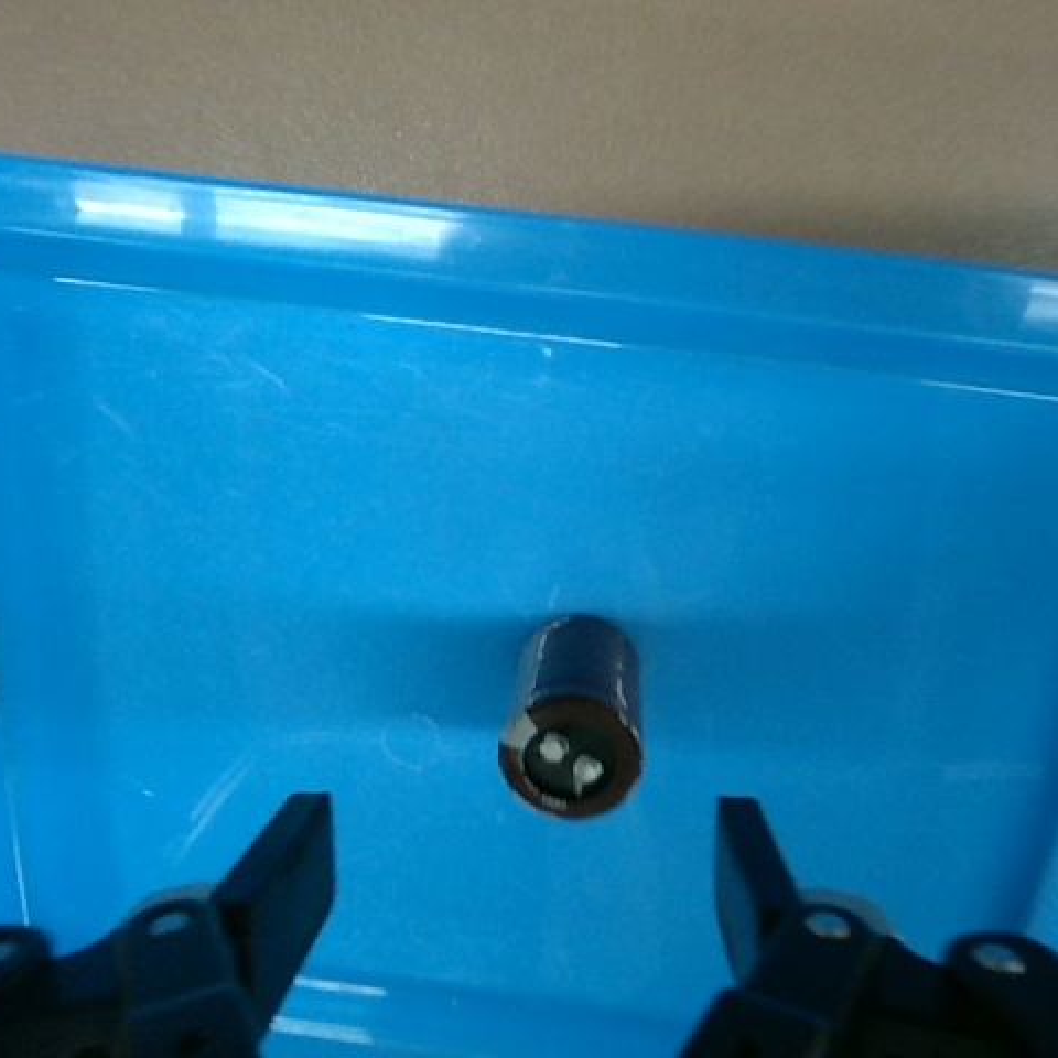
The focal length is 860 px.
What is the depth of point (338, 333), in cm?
19.1
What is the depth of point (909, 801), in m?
0.222
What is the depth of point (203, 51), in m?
0.174
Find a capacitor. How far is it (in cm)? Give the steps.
Position in the image: (574, 717)
Endpoints: (514, 716), (640, 716)
Span in pixels = 640 − 514 = 126 px
Physical span ≈ 2.6 cm
Distance = focal length × physical span ÷ span in pixels = 860 × 2.6 ÷ 126 = 17.7 cm
